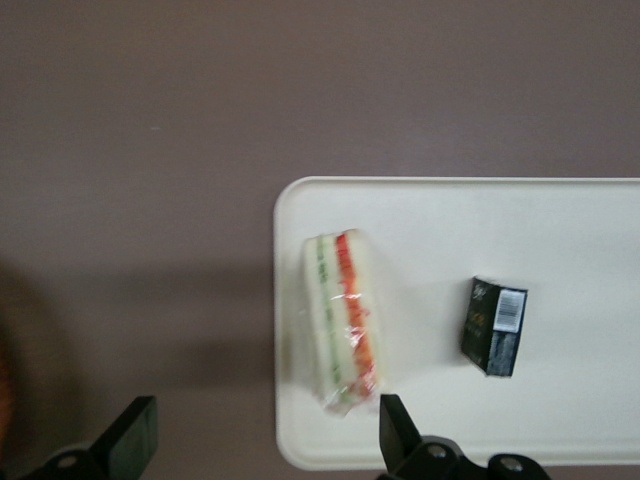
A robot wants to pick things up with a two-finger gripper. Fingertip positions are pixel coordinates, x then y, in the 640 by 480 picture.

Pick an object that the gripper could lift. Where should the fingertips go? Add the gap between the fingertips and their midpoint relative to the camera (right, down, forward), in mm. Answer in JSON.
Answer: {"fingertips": [[296, 352], [398, 359]], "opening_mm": 75, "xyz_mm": [18, 81, 283]}

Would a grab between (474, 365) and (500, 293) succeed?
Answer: No

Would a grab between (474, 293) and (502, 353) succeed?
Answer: No

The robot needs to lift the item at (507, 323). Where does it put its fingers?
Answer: [[448, 312], [530, 331]]

